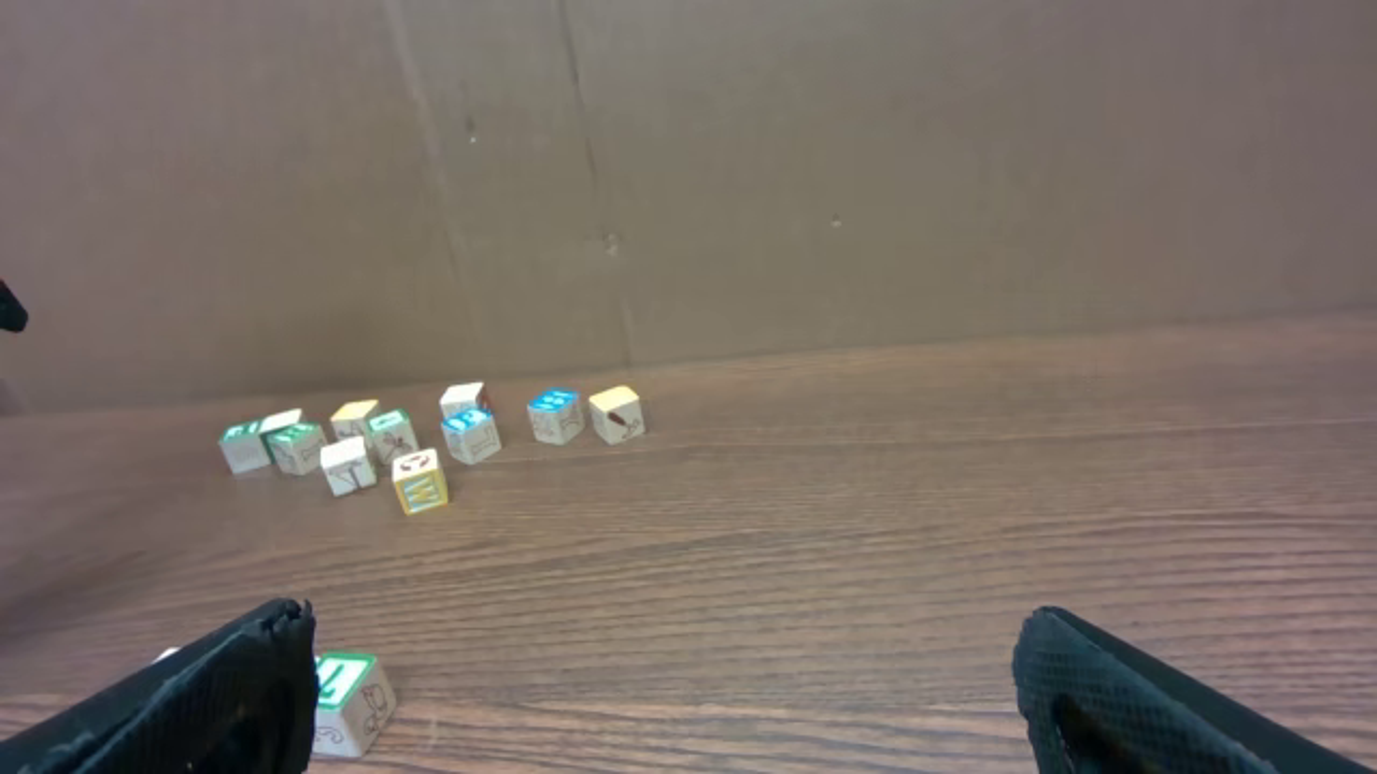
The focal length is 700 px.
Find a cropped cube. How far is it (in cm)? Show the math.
Pixel: (614, 407)
Endpoints: (608, 390), (624, 438)
Span in the image = sqrt((624 - 608)^2 + (438 - 390)^2) = 51 px
Physical span: about 3.9 cm
Depth = focal length * physical span / span in the image = 700 * 3.9 / 51 = 53.5 cm
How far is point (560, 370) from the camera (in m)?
0.68
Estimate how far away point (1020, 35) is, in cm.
50.0
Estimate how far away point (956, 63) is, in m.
0.52
